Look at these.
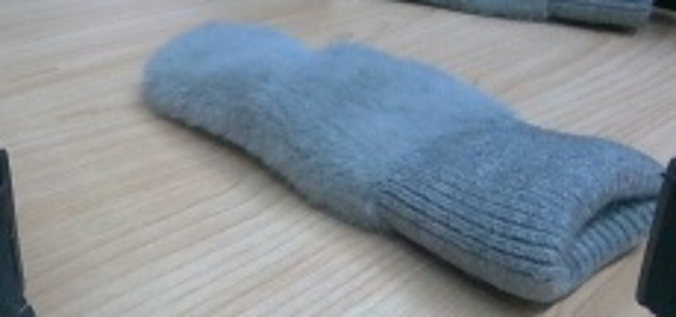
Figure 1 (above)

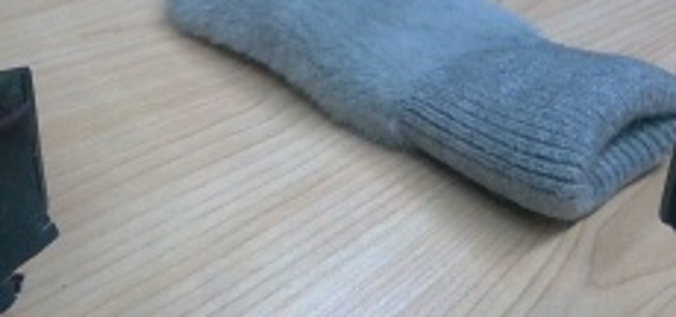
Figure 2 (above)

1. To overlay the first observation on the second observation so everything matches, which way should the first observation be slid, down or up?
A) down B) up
B) up
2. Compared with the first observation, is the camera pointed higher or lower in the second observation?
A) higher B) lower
B) lower
